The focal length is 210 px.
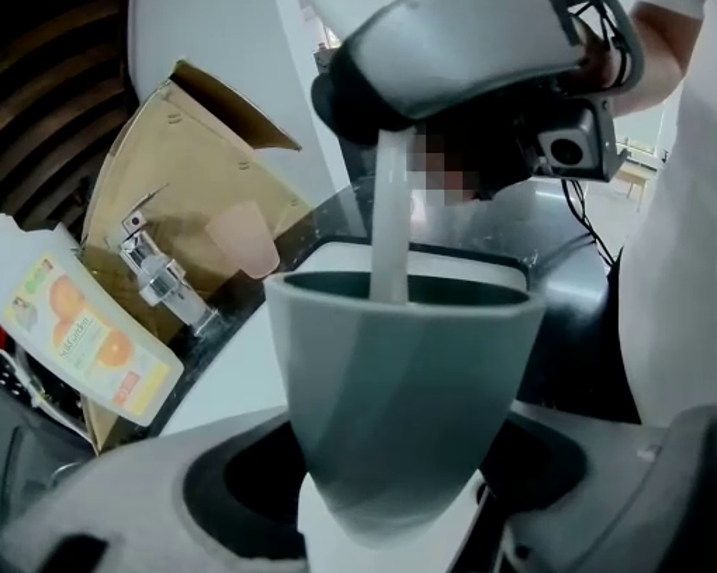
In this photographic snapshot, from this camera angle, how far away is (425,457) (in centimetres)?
5.6

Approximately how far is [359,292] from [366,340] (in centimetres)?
5.9

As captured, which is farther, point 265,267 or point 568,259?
point 265,267

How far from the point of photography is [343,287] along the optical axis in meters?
0.105

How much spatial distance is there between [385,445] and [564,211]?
0.392 m

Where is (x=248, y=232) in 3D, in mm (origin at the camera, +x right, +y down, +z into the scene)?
(-155, -76, 282)

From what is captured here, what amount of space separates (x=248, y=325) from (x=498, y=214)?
38.7 cm

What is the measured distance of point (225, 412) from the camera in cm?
18.5

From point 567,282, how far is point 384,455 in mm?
231

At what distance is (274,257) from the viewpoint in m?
0.327

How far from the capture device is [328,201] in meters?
0.477

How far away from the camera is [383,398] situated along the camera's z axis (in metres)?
0.050

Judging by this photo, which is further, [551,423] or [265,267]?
[265,267]

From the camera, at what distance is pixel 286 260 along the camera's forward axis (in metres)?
0.337

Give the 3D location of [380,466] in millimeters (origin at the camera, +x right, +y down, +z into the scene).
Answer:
(6, 63, 59)

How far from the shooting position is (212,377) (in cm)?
22.3

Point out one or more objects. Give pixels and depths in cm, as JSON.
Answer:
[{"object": "tapered cup", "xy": [401, 379], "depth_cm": 4.8}]

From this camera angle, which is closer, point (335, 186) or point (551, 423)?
point (551, 423)
